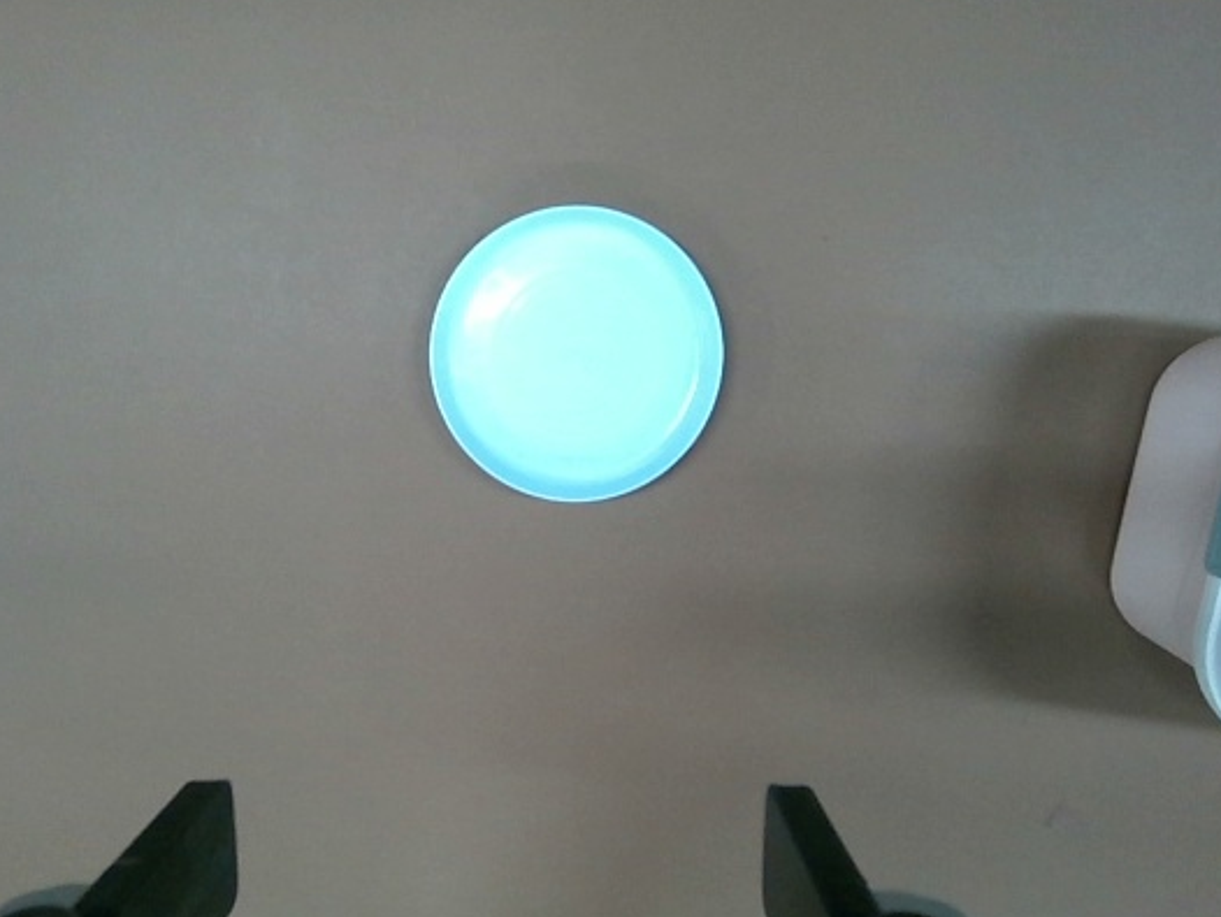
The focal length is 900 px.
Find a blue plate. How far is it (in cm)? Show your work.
Position in the image: (579, 351)
Edges: (578, 205), (578, 502)
Size in pixels = 502 - 205 = 297 px
Actual size ≈ 18.7 cm
Depth = focal length × actual size / size in pixels = 900 × 18.7 / 297 = 56.7 cm
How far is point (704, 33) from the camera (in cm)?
55.3
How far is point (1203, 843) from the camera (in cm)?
61.1
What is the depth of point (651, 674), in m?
0.615
